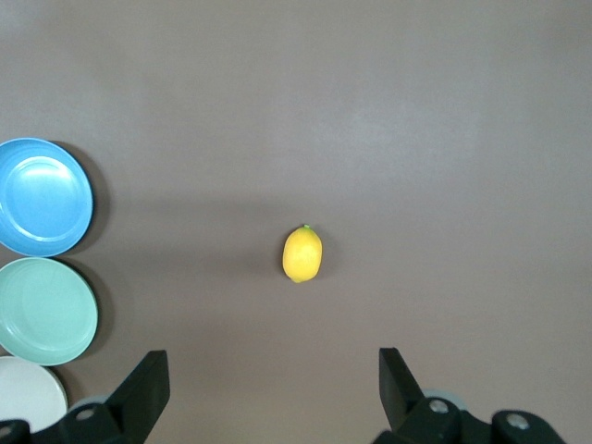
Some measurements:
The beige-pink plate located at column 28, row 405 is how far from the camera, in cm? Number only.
66.7
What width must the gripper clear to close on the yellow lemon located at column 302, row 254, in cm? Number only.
6.2
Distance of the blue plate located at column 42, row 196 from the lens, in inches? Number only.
23.6
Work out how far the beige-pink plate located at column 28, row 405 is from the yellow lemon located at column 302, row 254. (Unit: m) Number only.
0.606
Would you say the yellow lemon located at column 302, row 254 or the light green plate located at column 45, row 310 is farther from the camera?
light green plate
